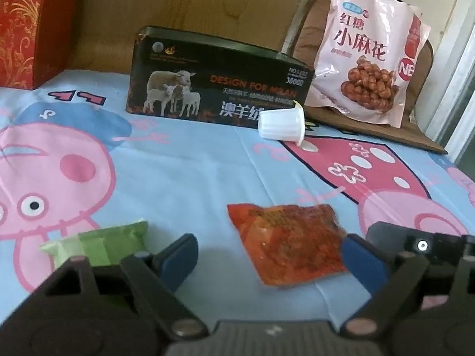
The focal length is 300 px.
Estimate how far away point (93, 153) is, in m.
0.202
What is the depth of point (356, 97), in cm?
47.3
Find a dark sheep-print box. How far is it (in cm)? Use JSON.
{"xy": [219, 81], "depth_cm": 29.3}
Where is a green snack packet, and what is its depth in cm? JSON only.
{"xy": [99, 243], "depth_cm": 11.8}
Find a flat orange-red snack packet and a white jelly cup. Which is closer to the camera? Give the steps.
Flat orange-red snack packet: at (288, 243), depth ≈ 17.5 cm
White jelly cup: at (281, 123), depth ≈ 30.9 cm
Comparison: 17.5 < 30.9
Answer: flat orange-red snack packet
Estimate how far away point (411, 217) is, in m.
0.272
